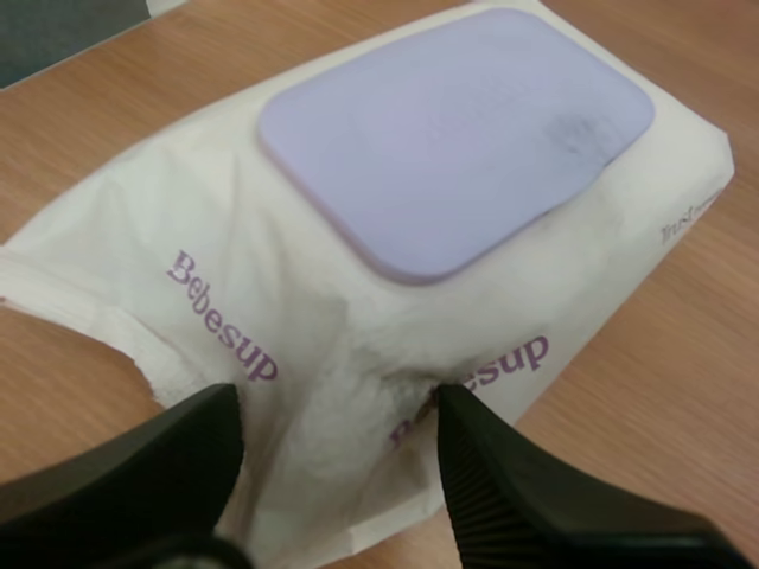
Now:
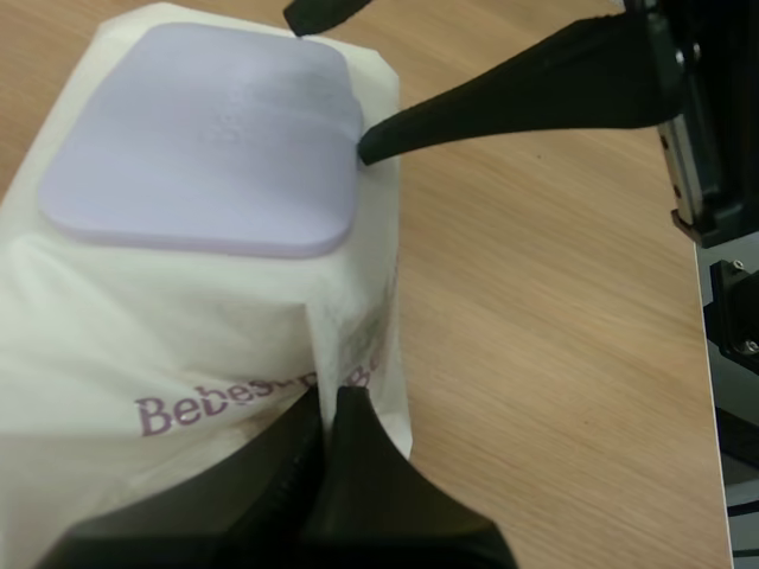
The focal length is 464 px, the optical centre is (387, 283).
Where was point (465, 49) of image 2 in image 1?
[688, 30]
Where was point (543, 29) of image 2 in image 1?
out of view
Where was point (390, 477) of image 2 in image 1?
on the gripper
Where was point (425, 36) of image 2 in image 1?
[642, 16]
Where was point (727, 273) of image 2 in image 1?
out of view
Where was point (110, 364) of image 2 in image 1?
[408, 350]
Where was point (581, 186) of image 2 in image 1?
out of view
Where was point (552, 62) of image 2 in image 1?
moved
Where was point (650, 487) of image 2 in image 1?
out of view
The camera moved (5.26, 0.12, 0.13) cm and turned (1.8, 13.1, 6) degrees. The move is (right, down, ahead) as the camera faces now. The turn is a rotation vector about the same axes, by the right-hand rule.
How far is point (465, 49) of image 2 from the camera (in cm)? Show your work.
Match in image 1: (688, 30)
Lens distortion: small
With the camera's turn undone = (688, 30) rotated by (-1.8, -13.1, -6) degrees = (529, 52)
Parallax in x = 529 - 465 = 64 px
Pixels from centre = 529 - 387 = 142 px
Depth = (focal length * move right - pixels from centre * move ahead) / parallax = (464 * 5.26 - 142 * 0.13) / 64 = (2440.64 - 18.46) / 64 = 2422.18 / 64 = 37.8 cm
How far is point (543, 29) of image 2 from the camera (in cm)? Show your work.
Match in image 1: out of view, so can't triangulate
Depth by eye ~ 44.3 cm
